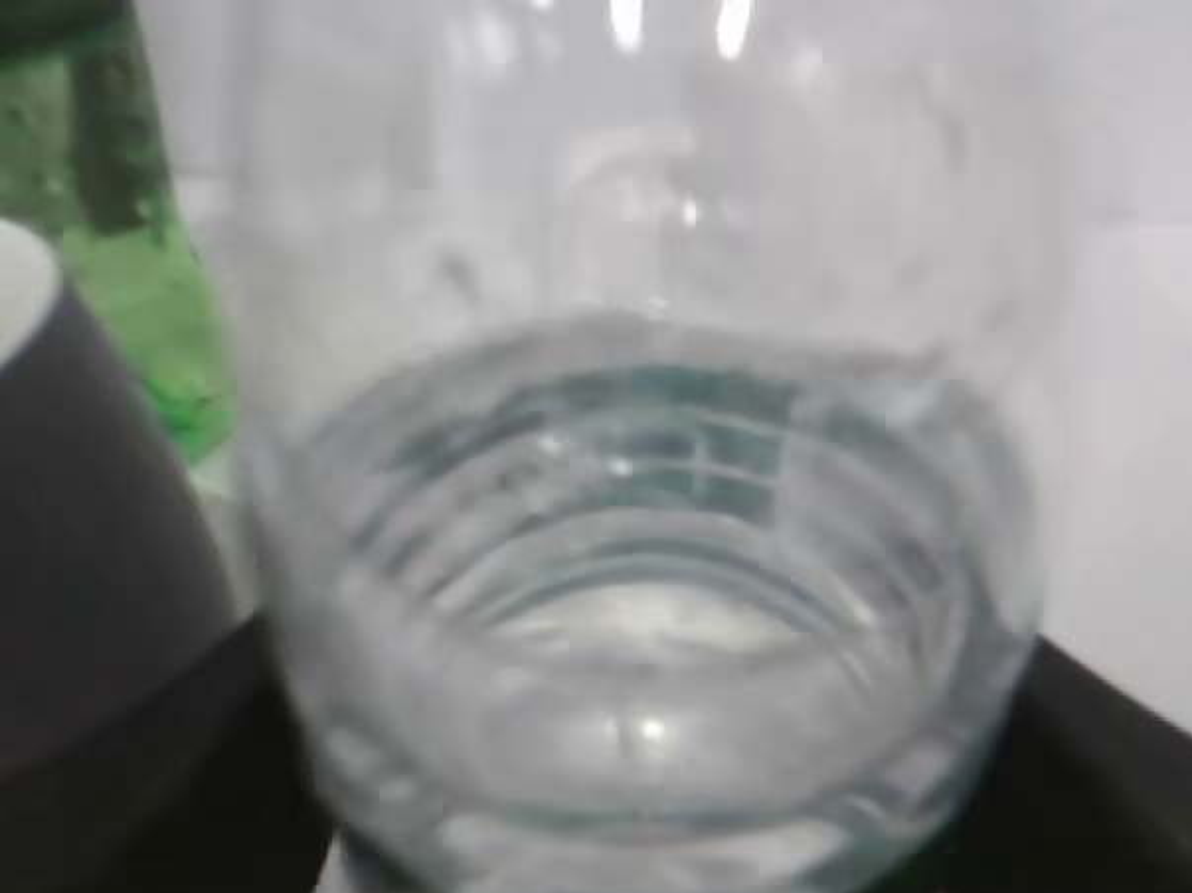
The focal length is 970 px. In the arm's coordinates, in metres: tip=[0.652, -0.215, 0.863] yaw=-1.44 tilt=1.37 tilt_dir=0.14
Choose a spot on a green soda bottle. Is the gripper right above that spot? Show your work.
Green soda bottle: pixel (85, 178)
Spot straight below the gripper: (632, 808)
Error right in the picture ≈ -0.101 m
Error up in the picture ≈ 0.098 m
Picture right, in the arm's axes = (cos(yaw), sin(yaw)) = (cos(-1.44), sin(-1.44)) = (0.130, -0.991)
Picture up, in the arm's axes = (-sin(yaw), cos(yaw)) = (0.991, 0.130)
Move = error right * picture right + error up * picture up = -0.101 * (0.130, -0.991) + 0.098 * (0.991, 0.130) = (0.084, 0.113) m
New position = tip + move = (0.652, -0.215) + (0.084, 0.113) = (0.736, -0.102) m
Distance to move = sqrt(0.084^2 + 0.113^2) = 0.141 m
Lined up (within 0.02 m)? 0.141 >= 0.02, so no
